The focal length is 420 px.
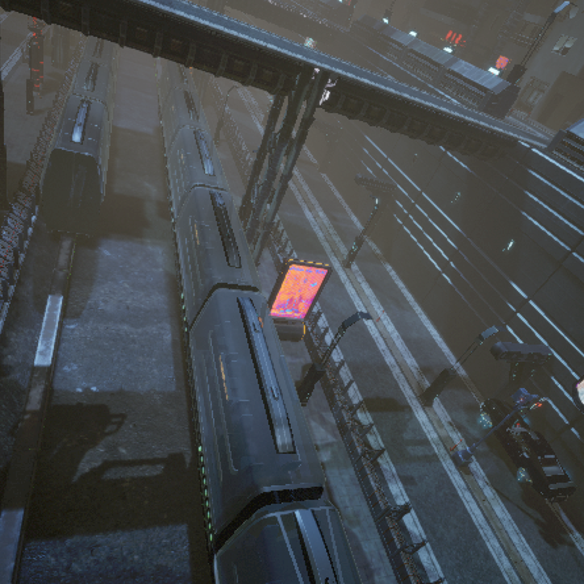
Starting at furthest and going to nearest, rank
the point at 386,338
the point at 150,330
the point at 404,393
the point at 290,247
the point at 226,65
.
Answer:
1. the point at 290,247
2. the point at 386,338
3. the point at 404,393
4. the point at 150,330
5. the point at 226,65

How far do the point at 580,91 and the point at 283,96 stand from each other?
31477 millimetres

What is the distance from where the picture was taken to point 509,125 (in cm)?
2743

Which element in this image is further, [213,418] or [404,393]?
[404,393]

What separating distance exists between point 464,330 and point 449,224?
728 cm

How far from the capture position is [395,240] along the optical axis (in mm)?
34220

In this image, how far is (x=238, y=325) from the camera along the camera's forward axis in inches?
690

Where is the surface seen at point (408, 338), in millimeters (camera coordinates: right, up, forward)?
(7363, -3011, 26859)

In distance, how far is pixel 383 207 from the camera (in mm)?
35230

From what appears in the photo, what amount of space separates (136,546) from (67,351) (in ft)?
29.3

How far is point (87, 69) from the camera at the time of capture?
1263 inches

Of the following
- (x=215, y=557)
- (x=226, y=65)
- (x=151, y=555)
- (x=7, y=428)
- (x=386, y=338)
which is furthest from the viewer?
(x=386, y=338)

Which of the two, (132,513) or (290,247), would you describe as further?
(290,247)

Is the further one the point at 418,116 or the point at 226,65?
the point at 418,116

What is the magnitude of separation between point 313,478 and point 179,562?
5.73 m

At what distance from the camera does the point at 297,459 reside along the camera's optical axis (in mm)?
12923

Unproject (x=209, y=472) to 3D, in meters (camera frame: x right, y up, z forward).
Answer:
(-2.59, -5.70, 12.97)

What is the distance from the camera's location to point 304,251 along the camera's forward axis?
30806 mm

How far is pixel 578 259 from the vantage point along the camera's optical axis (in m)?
21.0

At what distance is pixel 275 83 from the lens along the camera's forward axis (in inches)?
758

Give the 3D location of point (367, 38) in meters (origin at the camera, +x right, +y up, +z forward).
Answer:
(7.28, 24.45, 41.84)

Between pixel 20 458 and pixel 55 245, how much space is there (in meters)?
13.3

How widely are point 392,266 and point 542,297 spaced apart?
12.9 meters
